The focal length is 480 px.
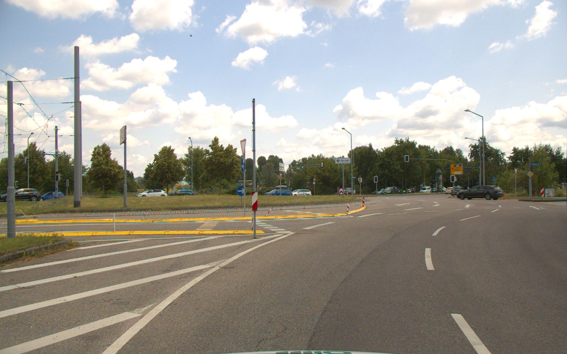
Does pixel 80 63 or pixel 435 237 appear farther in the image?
pixel 80 63

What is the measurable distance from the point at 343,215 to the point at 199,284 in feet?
48.2

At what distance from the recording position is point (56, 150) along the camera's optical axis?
5792cm

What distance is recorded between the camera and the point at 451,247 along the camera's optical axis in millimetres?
11752

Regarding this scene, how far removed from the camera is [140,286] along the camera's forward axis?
7049 millimetres

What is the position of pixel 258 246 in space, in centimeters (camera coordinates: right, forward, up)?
(-72, 1152, -167)

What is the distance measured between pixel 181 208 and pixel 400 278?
59.7 ft

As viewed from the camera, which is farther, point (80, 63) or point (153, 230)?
point (80, 63)

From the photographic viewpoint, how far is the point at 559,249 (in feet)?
37.8

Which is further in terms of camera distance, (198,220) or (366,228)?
(198,220)

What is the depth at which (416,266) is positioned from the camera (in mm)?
9118

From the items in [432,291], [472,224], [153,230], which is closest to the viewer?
[432,291]

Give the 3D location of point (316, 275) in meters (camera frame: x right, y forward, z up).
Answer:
(0.47, 8.06, -1.64)

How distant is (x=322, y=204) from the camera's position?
29.3m

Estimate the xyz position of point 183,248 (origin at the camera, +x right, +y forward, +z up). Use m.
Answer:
(-2.41, 11.02, -1.64)

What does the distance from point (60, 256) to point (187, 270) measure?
10.5ft

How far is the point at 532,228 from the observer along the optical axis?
16383mm

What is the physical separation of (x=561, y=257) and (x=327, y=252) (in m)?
5.00

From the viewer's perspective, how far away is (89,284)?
7.10 metres

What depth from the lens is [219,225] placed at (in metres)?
16.9

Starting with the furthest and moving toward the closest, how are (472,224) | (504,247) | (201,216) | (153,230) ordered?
(201,216) → (472,224) → (153,230) → (504,247)

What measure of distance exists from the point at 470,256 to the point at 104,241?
8.93 meters

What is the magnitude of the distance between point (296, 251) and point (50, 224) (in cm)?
1140
